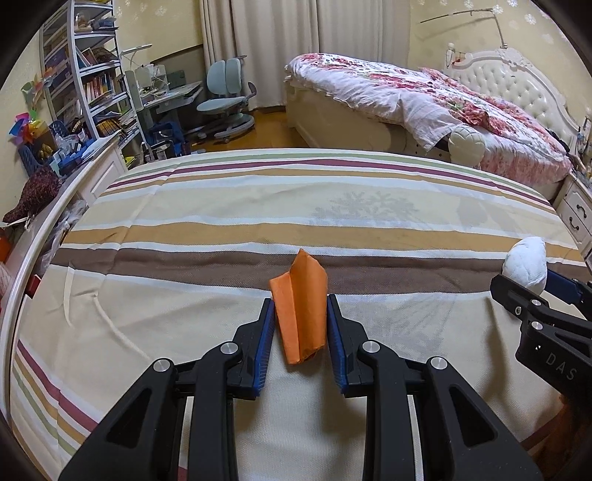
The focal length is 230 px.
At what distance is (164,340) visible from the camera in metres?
0.116

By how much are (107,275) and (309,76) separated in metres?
1.321

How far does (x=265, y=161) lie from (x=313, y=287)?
18.6cm

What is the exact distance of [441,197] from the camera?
0.637 feet

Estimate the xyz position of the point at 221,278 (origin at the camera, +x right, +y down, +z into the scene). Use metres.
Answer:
(-0.052, 0.019, 0.146)

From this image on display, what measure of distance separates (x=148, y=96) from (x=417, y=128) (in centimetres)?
198.4

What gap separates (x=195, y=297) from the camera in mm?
136

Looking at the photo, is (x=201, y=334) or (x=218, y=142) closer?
(x=201, y=334)

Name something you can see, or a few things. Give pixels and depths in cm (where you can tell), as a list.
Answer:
- striped bedspread (222, 229): 17.6 cm
- wad (527, 265)

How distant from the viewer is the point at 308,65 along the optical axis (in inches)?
44.55

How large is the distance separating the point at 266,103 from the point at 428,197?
2657 mm

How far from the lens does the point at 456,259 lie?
0.145 m

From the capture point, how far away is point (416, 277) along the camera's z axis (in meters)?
0.138

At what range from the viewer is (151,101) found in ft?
4.124

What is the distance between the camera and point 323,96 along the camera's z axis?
3.138 feet

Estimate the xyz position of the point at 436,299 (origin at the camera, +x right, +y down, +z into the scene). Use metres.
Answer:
(0.090, 0.033, 0.126)

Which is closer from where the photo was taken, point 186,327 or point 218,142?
point 186,327

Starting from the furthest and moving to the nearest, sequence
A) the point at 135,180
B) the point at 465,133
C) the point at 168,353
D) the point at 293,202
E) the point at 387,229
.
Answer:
the point at 465,133 > the point at 135,180 > the point at 293,202 > the point at 387,229 > the point at 168,353
